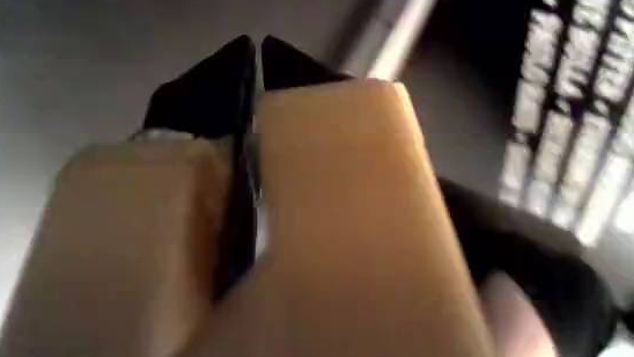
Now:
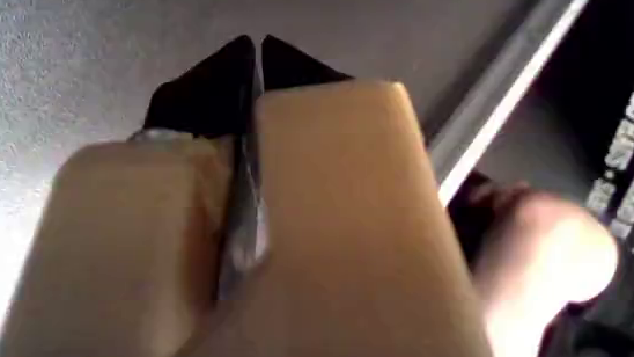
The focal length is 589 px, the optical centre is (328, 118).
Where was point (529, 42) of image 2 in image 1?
[392, 23]
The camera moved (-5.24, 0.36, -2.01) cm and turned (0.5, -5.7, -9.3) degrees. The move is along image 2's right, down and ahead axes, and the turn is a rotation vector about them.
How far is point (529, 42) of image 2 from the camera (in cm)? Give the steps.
In image 1: (392, 23)
Lens distortion: small
With the camera's turn undone = (392, 23) rotated by (-0.5, 5.7, 9.3) degrees = (466, 43)
Disparity in x = 466 - 529 = -63 px
Pixels from centre = 466 - 328 = 138 px
Depth = (focal length * move right - pixels from centre * move ahead) / disparity = (589 * (-5.24) - 138 * (-2.01)) / (-63) = (-3086.36 - (-277.38)) / (-63) = -2808.98 / (-63) = 44.6 cm
